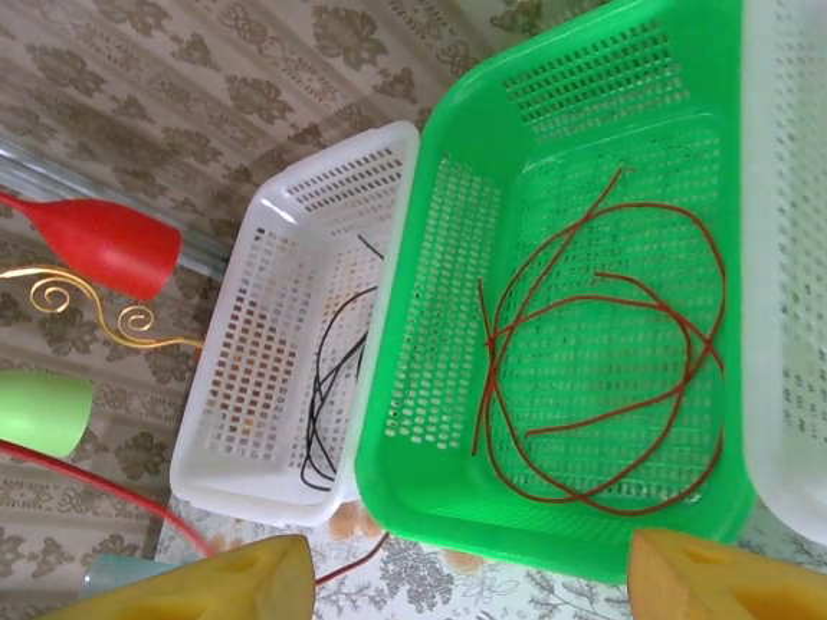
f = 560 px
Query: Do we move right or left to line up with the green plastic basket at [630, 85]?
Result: right
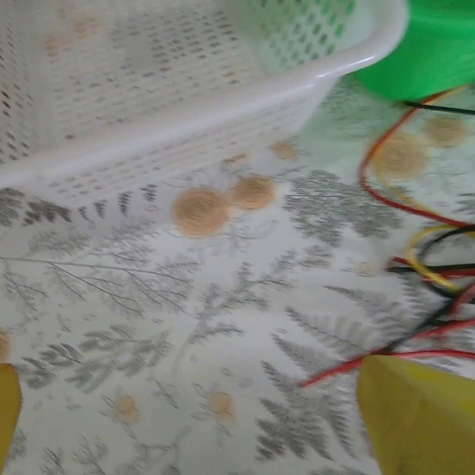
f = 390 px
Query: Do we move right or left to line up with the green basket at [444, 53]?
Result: right
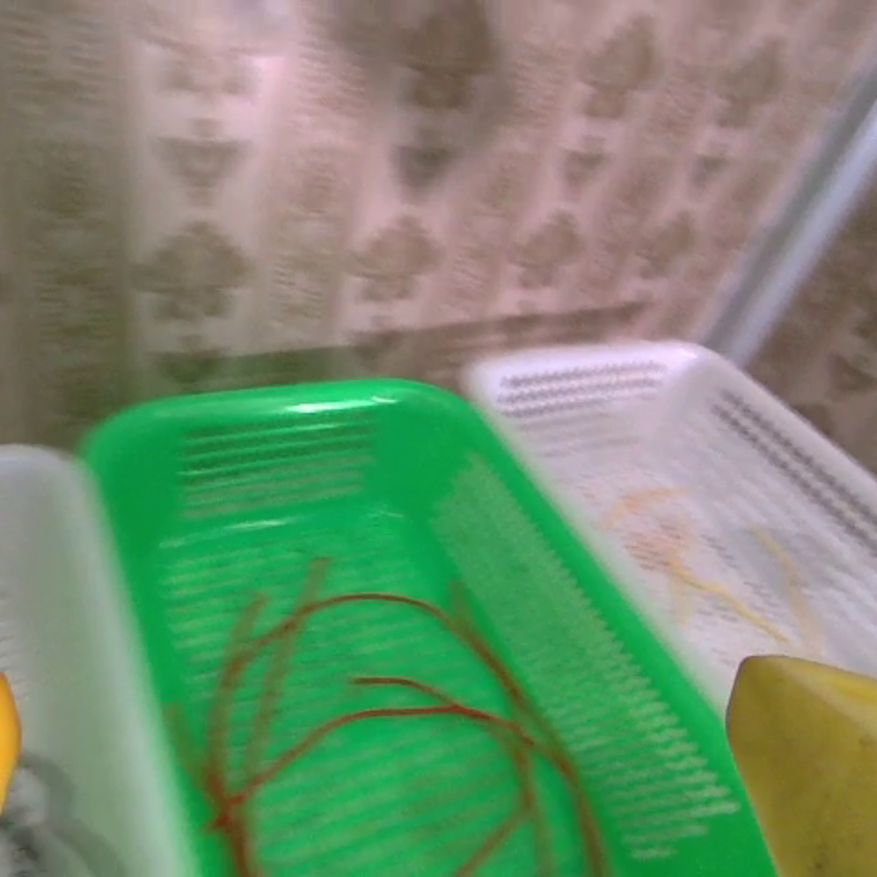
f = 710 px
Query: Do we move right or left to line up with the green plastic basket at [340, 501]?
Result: left
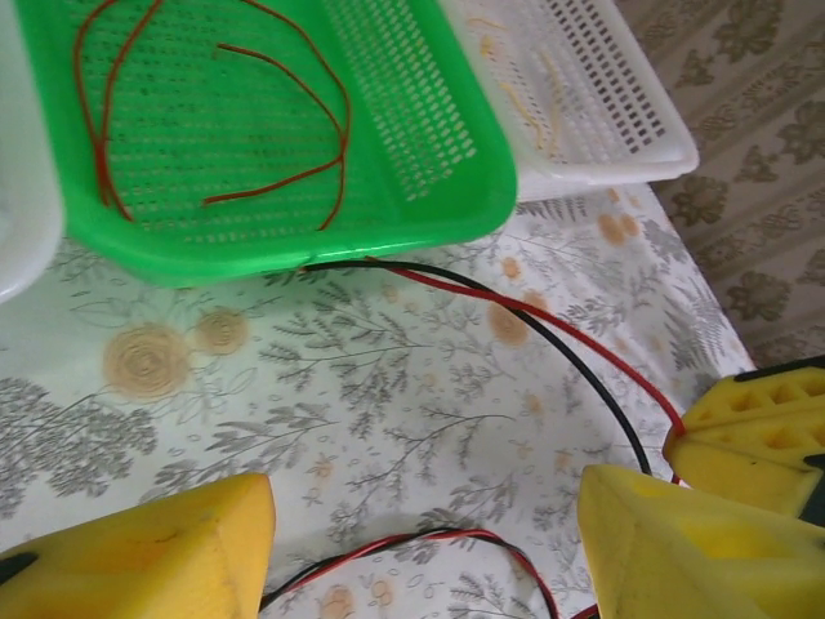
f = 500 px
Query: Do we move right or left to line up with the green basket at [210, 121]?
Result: left
